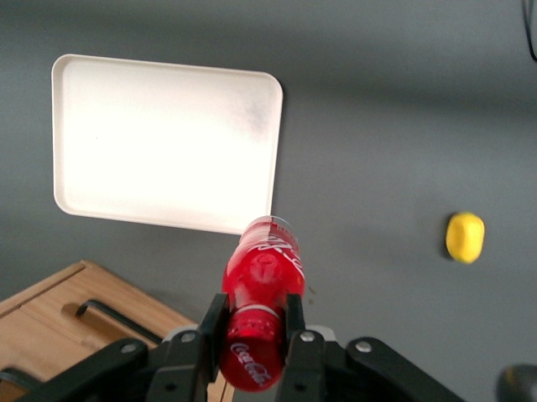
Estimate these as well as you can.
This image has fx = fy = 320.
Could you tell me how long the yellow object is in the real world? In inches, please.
3.3 inches or so.
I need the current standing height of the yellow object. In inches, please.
It stands 1.9 inches high.
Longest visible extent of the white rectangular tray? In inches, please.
Around 15.2 inches, longest side.
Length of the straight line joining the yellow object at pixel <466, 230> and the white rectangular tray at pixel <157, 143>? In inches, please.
They're about 20.5 inches apart.
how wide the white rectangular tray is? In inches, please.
10.5 inches
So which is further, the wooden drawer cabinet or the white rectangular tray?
That would be the white rectangular tray.
